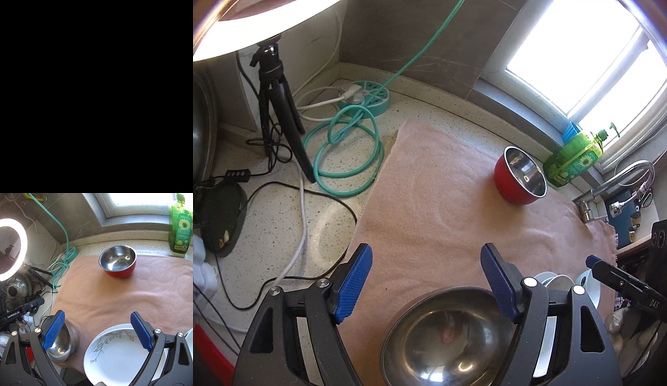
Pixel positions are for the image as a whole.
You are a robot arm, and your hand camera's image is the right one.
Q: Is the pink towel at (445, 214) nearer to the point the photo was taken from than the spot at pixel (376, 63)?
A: Yes
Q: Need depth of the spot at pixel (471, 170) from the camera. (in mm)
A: 315mm
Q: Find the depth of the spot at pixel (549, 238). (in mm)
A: 308mm
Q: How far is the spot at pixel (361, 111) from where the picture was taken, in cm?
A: 30.4cm
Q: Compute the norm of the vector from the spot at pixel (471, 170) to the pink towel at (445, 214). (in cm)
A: 10.6cm
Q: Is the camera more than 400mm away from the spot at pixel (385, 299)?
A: No
